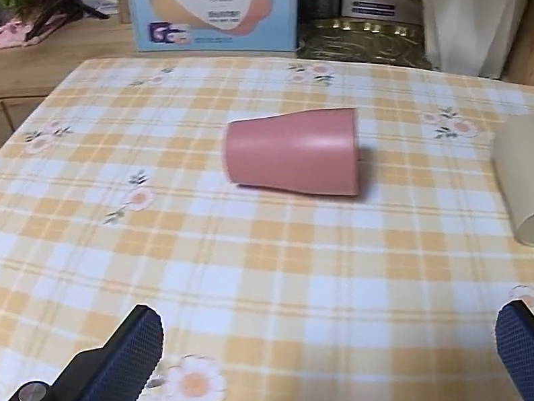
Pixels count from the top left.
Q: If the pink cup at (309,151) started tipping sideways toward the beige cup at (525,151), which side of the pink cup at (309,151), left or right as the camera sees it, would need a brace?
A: right
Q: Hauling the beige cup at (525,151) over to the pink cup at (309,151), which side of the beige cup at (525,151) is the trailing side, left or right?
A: right
